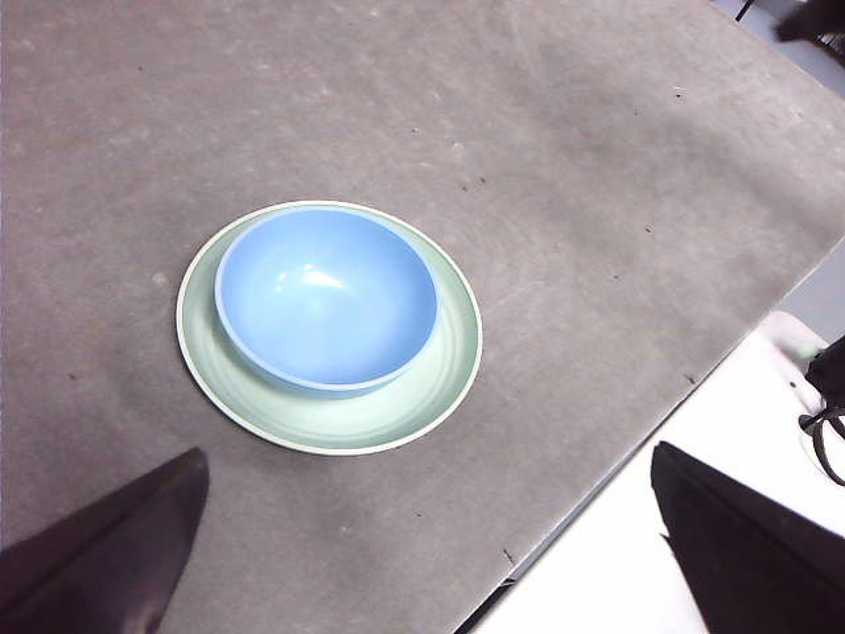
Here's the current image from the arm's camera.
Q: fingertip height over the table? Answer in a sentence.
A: To bring its tips level with the table, the hand must descend 24.3 cm.
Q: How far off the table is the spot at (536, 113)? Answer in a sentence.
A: Measured up from the table, the spot at (536, 113) is at 0.0 cm.
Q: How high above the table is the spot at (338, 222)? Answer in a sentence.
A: Measured up from the table, the spot at (338, 222) is at 4.3 cm.
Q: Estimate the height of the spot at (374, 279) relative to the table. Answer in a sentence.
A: Relative to the table, the height of the spot at (374, 279) is 1.6 cm.
